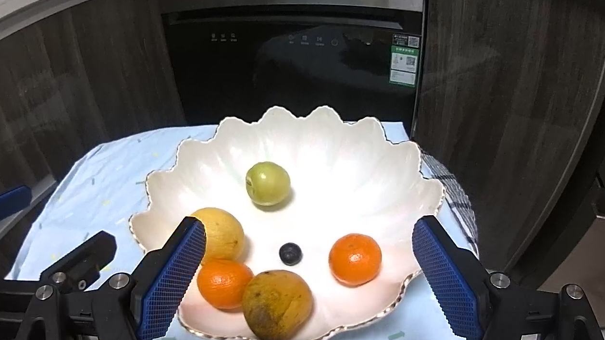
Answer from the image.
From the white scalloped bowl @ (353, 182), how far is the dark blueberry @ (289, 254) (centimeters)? Roughly 11.5 cm
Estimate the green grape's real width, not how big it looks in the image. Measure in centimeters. Roughly 4.6 cm
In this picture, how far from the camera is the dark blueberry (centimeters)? Roughly 25.3 cm
